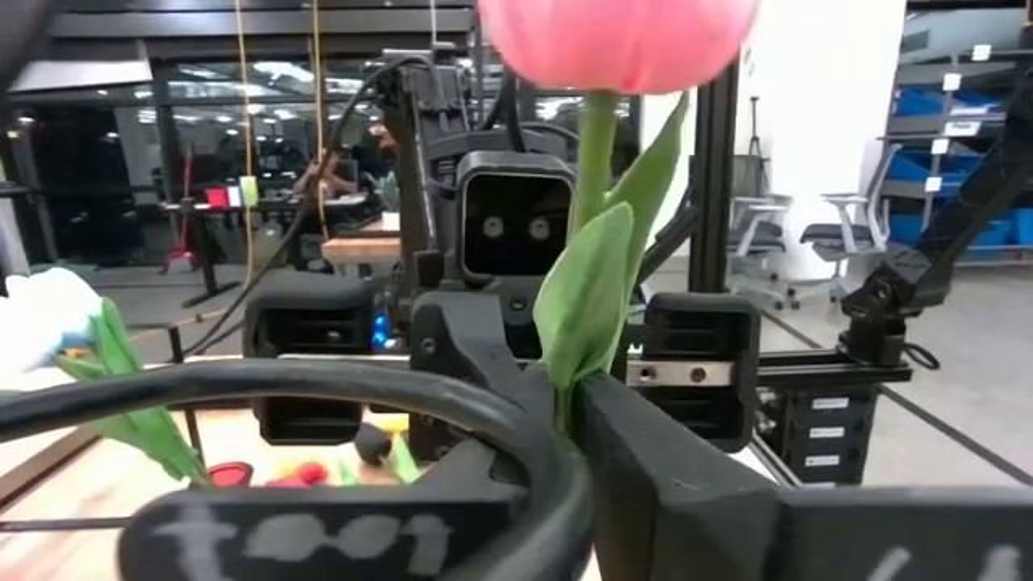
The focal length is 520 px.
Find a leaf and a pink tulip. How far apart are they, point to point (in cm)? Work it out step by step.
Leaf: pixel (583, 297), depth ~ 9.3 cm
Pink tulip: pixel (618, 45), depth ~ 7.5 cm
Offset in the image plane ~ 3.7 cm
Depth offset = 9.3 - 7.5 = 1.8 cm
Total distance = sqrt(offset in the image plane**2 + depth offset**2) = sqrt(3.7**2 + 1.8**2) = 4.1 cm
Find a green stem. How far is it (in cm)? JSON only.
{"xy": [598, 128], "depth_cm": 8.7}
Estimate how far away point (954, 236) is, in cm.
59.7
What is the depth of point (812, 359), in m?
0.720
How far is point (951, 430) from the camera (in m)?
2.147
